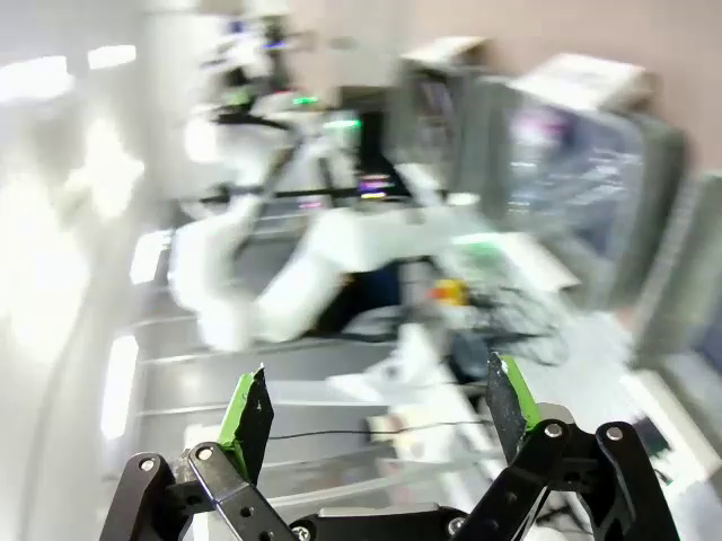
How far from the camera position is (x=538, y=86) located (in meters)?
0.365

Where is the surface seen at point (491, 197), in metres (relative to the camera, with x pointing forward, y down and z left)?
(0.561, -0.121, -0.199)

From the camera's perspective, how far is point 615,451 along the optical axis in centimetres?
8.1

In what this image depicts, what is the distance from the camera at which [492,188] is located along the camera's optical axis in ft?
1.824

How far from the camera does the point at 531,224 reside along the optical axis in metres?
0.536

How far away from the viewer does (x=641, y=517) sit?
6.0cm

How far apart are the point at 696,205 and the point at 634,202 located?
6.6 centimetres

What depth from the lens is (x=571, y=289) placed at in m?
0.425

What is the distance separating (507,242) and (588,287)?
134 mm

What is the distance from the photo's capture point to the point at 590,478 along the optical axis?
0.086m

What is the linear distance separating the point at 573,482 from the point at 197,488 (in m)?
0.099

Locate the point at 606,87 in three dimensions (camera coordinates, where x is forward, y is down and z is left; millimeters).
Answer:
(298, -179, -233)

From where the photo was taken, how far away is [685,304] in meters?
0.285

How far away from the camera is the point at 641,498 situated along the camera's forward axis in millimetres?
65

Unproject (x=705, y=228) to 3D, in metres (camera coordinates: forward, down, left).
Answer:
(0.245, -0.044, -0.289)

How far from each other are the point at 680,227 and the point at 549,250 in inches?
9.60
